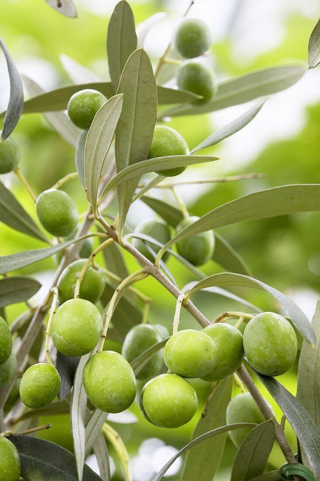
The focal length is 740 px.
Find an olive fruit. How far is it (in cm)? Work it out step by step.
Pixel: (109, 381)
Edge pixels: (99, 352), (120, 412)
Apparent size = √((120 − 99)² + (412 − 352)²) = 64 px
Physical size ≈ 2.1 cm
Distance from the camera = focal length × physical size ÷ apparent size = 740 × 2.1 ÷ 64 = 24.3 cm
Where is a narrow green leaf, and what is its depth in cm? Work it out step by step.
Pixel: (261, 285)
Edge pixels: (209, 276), (313, 329)
Apparent size = √((313 − 209)² + (329 − 276)²) = 117 px
Physical size ≈ 3.8 cm
Distance from the camera = focal length × physical size ÷ apparent size = 740 × 3.8 ÷ 117 = 24.0 cm
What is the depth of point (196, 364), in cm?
23.9
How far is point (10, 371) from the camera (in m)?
0.287
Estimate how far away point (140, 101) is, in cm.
26.0
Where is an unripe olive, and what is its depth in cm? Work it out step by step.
Pixel: (270, 344)
Edge pixels: (263, 312), (277, 375)
Apparent size = √((277 − 263)² + (375 − 312)²) = 65 px
Physical size ≈ 2.2 cm
Distance from the camera = focal length × physical size ÷ apparent size = 740 × 2.2 ÷ 65 = 25.0 cm
